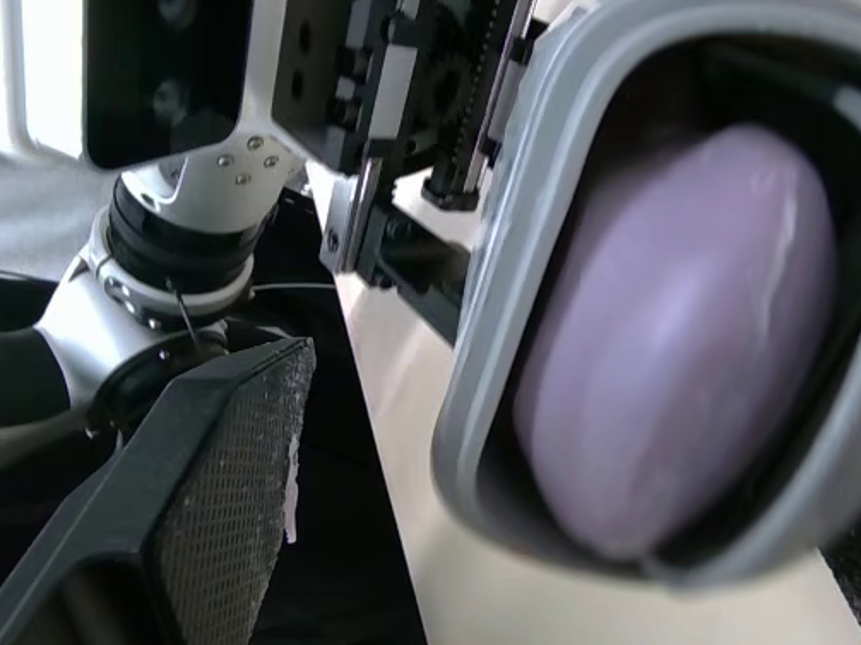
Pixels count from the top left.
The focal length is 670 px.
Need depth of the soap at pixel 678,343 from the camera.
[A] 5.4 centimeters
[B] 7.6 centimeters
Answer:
[A]
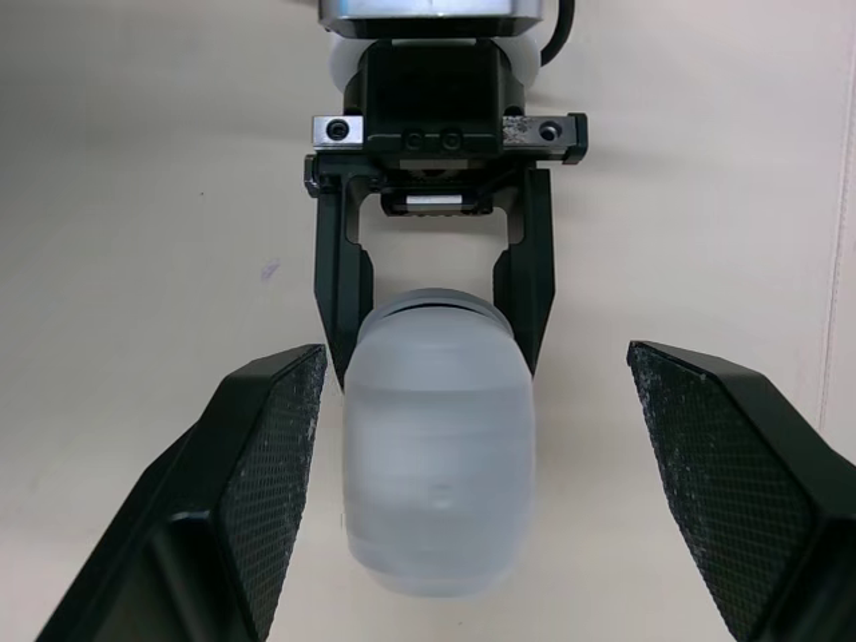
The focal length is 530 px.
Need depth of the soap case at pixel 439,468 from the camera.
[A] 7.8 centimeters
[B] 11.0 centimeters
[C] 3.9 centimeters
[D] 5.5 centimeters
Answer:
[B]
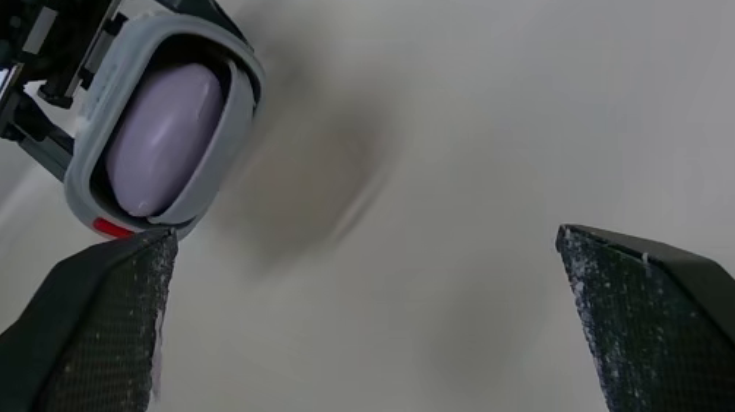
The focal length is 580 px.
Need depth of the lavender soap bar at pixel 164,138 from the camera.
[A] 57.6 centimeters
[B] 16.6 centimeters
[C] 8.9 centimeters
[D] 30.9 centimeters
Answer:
[B]
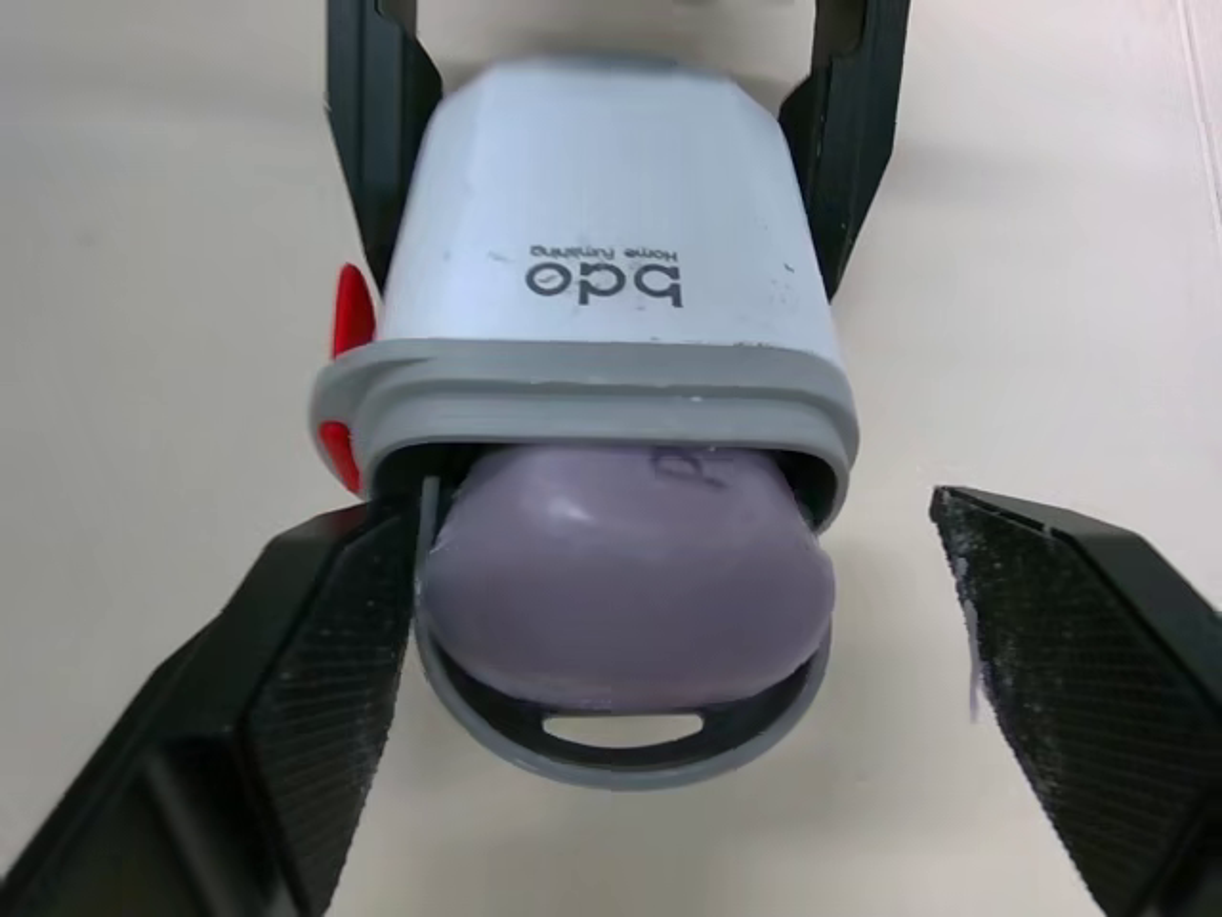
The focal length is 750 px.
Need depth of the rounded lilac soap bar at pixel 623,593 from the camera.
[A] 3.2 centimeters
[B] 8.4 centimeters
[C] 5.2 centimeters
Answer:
[B]
